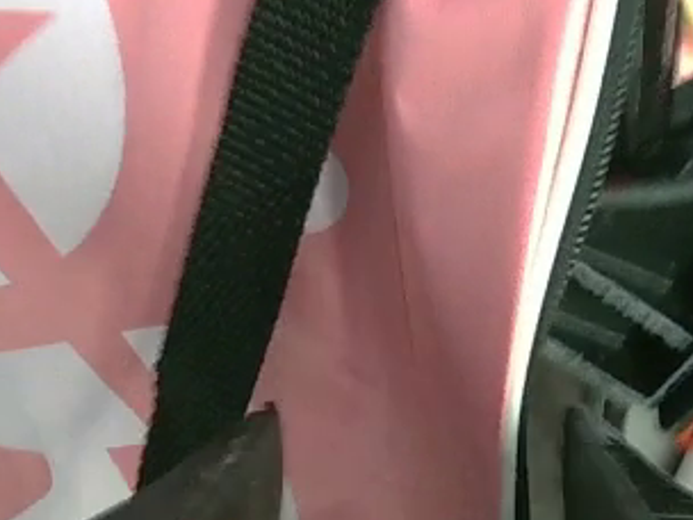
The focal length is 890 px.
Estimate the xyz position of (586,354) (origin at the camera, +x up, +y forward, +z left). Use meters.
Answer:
(-0.022, 0.207, -0.057)

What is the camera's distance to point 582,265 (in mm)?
197

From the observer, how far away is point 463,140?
5.17 inches

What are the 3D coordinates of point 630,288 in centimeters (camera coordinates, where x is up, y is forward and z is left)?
(-0.6, 19.6, -6.4)

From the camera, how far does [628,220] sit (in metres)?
0.187

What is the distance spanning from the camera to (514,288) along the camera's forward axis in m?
0.130

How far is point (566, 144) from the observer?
4.93 inches

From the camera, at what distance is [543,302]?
132 millimetres

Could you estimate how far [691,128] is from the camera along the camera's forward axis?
0.610 feet

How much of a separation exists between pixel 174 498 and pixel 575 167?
0.071 m

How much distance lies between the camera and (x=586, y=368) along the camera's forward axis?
20.5 cm

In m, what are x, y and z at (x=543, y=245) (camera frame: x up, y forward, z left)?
(0.002, 0.127, -0.029)

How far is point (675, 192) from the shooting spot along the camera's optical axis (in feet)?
0.578
